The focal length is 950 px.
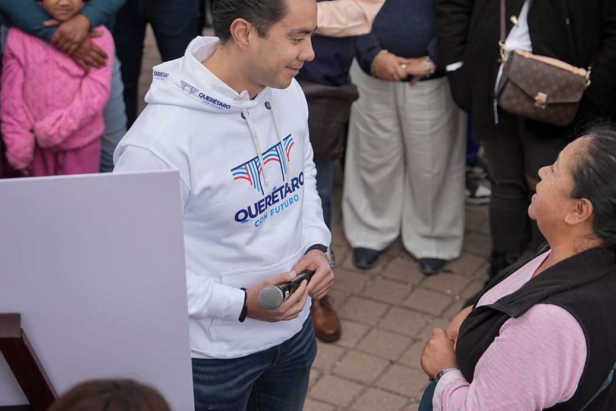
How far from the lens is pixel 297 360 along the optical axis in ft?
9.67

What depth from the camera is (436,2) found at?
4704 mm

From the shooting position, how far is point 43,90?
15.6 ft

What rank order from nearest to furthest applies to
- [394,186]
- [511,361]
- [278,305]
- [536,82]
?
1. [511,361]
2. [278,305]
3. [536,82]
4. [394,186]

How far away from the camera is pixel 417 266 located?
17.2ft

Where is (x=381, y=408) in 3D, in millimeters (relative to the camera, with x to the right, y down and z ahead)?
(319, 874, 4108)

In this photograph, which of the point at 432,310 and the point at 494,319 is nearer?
the point at 494,319

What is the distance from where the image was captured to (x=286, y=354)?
2.90 m

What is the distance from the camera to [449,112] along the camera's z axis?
5.05m

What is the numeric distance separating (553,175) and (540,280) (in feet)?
0.90

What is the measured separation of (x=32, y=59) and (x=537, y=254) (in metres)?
3.06

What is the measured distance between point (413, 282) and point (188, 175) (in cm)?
276

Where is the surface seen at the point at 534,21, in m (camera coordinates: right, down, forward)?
(1.06, -0.86, 4.35)

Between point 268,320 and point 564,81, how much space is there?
2.21 metres

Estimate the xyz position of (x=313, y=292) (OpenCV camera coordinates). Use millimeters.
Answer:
(18, 253, 2778)

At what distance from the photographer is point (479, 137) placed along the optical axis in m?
4.68

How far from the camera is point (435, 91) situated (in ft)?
16.2

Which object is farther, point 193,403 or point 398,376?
point 398,376

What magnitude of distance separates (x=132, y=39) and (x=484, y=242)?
2356mm

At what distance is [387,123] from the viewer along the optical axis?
5085mm

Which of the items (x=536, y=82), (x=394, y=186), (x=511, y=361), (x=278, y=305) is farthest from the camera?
(x=394, y=186)

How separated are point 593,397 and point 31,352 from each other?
128cm

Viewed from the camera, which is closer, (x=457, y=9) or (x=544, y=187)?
(x=544, y=187)
